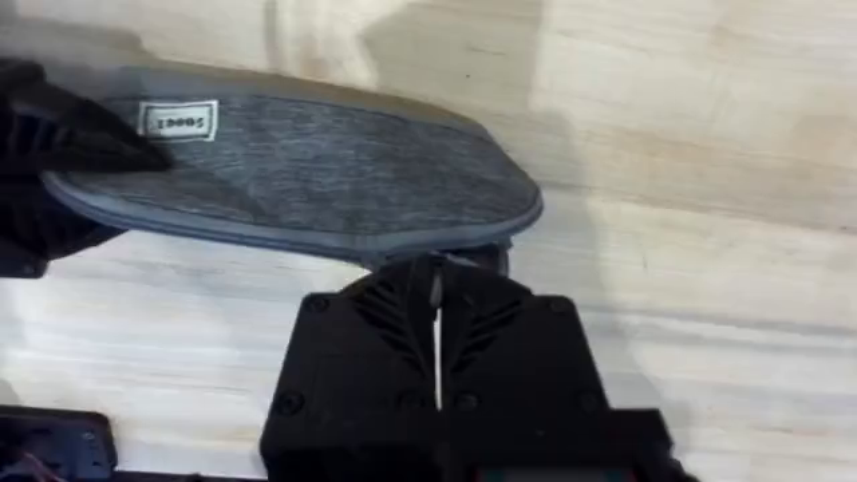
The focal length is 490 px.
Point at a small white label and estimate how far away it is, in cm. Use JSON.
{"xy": [174, 121], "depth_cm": 23.3}
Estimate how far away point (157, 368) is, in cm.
36.8
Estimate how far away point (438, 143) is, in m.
0.247
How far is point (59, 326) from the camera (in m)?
0.344
